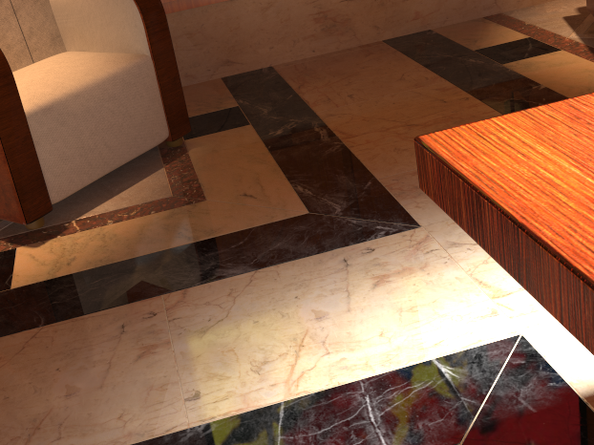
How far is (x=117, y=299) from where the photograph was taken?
2.03 m

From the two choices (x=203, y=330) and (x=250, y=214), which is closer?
(x=203, y=330)

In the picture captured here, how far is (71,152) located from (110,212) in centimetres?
21

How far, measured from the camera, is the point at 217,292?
1.98 meters

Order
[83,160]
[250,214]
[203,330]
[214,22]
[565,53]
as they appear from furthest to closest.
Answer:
[214,22]
[565,53]
[83,160]
[250,214]
[203,330]

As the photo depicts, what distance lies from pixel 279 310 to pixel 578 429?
0.68 metres

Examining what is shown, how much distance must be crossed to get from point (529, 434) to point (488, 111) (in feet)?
4.90

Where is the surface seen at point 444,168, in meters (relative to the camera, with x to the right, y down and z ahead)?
(0.20, -0.07, 1.13)

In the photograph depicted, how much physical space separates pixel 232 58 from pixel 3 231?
4.66 feet

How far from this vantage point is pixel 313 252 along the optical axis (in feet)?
6.83

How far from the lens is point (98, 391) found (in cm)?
171

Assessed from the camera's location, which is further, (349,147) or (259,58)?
(259,58)

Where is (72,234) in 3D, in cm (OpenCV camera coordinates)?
(-64, 3, 240)

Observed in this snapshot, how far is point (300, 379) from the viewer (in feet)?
5.40

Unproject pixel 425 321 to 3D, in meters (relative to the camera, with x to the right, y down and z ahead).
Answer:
(0.26, 0.20, 1.75)

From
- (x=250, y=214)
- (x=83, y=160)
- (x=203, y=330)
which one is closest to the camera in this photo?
(x=203, y=330)

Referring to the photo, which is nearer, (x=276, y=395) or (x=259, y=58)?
(x=276, y=395)

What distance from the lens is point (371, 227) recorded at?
2.15m

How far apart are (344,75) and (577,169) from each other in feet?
7.64

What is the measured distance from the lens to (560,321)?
0.92 meters

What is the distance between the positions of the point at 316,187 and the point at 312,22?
1.38 meters

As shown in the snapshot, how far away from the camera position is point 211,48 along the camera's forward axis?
11.5 feet

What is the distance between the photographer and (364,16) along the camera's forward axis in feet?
11.9
